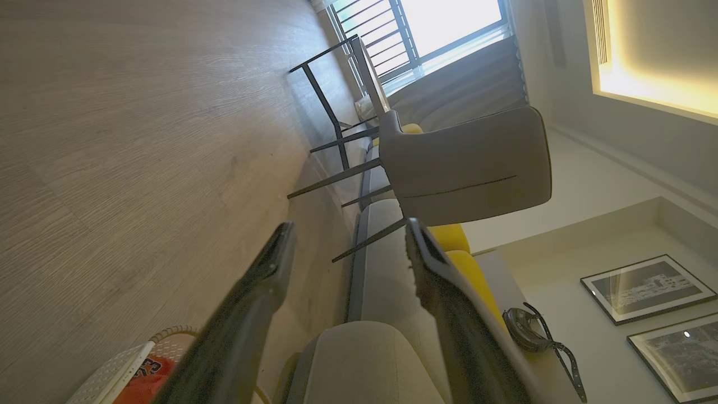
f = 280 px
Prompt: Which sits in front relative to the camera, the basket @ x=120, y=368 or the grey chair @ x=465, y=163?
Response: the basket

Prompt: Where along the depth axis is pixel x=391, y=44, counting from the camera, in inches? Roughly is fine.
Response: 143 in

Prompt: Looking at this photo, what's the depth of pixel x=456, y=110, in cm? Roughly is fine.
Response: 360 cm

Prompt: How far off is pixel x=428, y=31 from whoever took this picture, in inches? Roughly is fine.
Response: 138 in

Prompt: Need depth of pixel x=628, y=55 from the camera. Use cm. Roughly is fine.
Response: 205 cm

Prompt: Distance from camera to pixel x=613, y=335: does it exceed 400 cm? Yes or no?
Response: no

